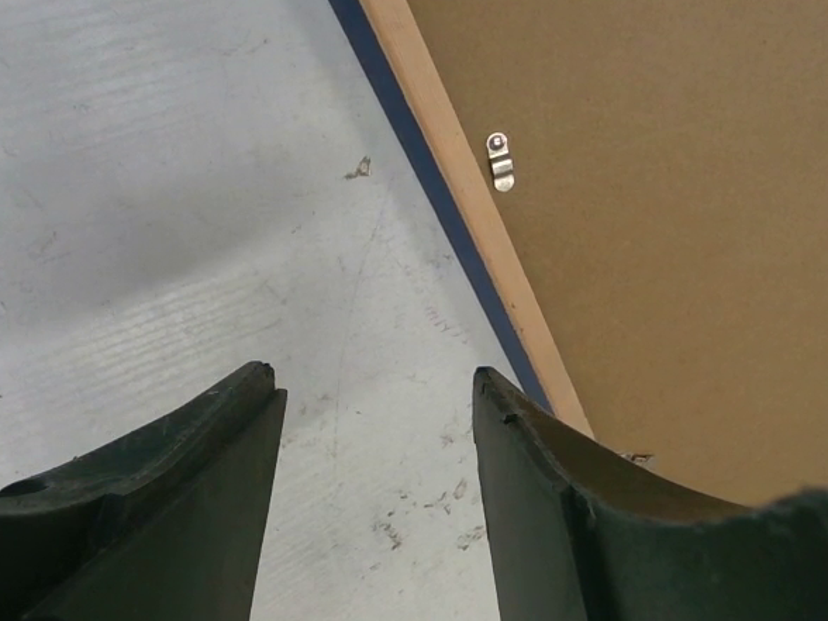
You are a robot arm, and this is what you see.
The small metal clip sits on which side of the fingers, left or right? right
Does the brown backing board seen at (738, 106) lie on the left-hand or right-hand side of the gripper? right
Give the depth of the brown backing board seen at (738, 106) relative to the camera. 26.3 cm
